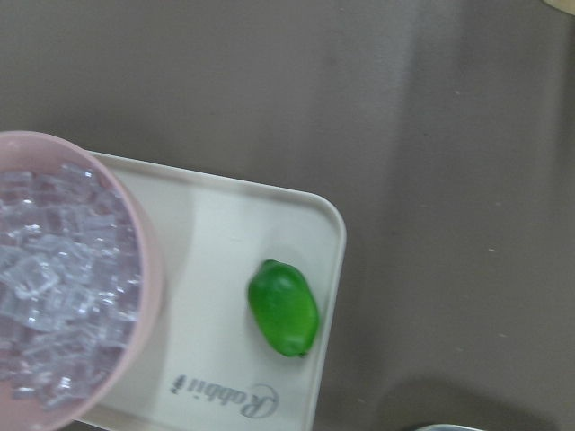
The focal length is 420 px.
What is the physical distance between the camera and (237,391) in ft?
1.100

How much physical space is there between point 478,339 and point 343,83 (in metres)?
0.234

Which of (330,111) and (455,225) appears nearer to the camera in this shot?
(455,225)

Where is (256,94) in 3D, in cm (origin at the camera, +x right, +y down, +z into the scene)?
(-2.8, -10.6, 36.8)

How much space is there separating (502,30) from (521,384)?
0.283m

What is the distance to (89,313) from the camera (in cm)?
30.3

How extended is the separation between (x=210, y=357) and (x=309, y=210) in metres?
0.146

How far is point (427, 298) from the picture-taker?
1.072ft

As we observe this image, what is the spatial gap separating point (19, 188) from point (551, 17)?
0.445 meters

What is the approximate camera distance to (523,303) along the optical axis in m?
0.316

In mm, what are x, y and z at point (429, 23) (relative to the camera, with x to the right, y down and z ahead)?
(120, -163, 354)

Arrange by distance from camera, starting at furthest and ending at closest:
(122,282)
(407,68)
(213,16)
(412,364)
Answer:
(213,16)
(407,68)
(412,364)
(122,282)

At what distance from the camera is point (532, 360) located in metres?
0.310

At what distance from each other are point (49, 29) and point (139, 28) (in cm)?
9.6

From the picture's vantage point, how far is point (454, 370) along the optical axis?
0.317m

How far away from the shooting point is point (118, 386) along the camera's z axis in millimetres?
351

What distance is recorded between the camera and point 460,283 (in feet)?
1.065

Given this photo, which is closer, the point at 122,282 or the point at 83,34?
the point at 122,282

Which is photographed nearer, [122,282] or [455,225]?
[122,282]

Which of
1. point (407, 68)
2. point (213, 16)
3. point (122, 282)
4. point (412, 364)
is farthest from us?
point (213, 16)

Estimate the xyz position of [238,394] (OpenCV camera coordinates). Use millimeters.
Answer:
(-40, 146, 335)

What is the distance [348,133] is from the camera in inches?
13.86

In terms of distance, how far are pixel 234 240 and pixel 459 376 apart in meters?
0.207
